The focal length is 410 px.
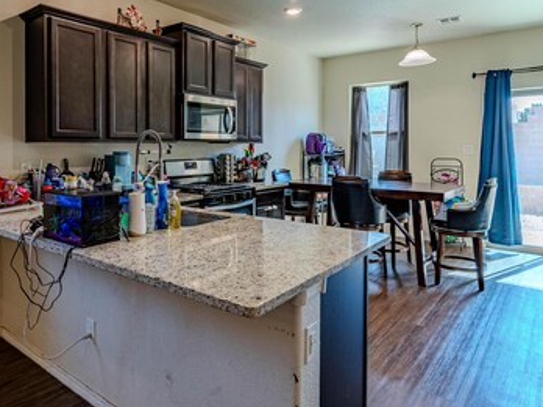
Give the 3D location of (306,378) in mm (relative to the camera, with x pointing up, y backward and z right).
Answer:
(-548, -1414, 105)

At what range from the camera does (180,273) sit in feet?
4.41

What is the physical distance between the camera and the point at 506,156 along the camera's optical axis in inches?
194

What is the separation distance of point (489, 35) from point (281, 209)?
327cm

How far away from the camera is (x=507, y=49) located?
4860 millimetres

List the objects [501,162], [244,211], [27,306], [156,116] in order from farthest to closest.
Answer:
[501,162], [244,211], [156,116], [27,306]

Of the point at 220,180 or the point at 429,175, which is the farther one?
the point at 429,175

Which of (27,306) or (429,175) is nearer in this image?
(27,306)

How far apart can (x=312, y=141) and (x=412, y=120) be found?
53.0 inches

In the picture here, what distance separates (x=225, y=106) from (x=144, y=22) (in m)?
1.11

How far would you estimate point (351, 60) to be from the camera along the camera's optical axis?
590 centimetres

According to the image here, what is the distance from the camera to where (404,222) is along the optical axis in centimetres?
426

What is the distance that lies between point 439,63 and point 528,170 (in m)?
1.66

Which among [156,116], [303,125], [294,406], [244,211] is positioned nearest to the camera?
[294,406]

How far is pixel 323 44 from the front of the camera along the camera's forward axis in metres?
5.31

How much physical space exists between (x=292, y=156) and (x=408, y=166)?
5.09 ft

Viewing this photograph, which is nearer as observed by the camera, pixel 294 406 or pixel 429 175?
pixel 294 406

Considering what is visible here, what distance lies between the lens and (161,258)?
5.00ft

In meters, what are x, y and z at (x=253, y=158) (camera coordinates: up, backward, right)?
(0.56, -4.87, -0.23)

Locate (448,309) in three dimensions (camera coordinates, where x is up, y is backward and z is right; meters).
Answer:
(-0.79, -3.42, 1.35)

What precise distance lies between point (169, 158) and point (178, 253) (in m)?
2.49

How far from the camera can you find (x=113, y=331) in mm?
1944

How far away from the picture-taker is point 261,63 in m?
4.81
